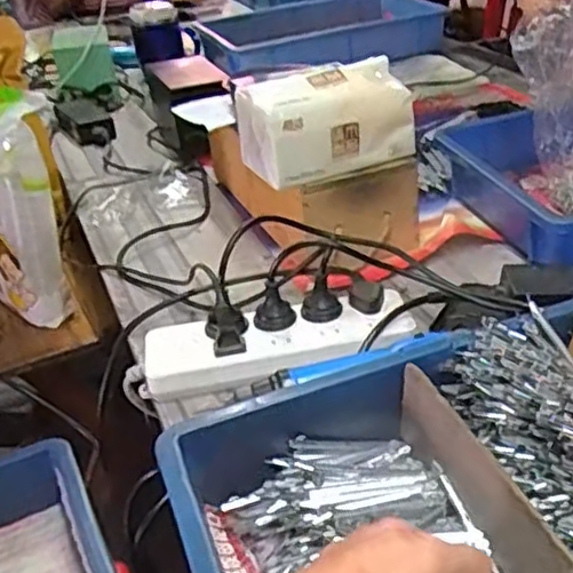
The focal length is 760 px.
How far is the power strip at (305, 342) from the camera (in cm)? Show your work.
Endpoints: (145, 375), (413, 318)
Physical span ≈ 23.7 cm
Span in the image = sqrt((413 - 145)^2 + (375 - 318)^2) = 274 px
Depth = focal length * physical span / span in the image = 760 * 23.7 / 274 = 65.7 cm
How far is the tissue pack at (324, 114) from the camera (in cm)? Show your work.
Endpoints: (238, 138), (413, 103)
Physical span ≈ 17.4 cm
Span in the image = sqrt((413 - 238)^2 + (138 - 103)^2) = 178 px
Depth = focal length * physical span / span in the image = 760 * 17.4 / 178 = 74.3 cm
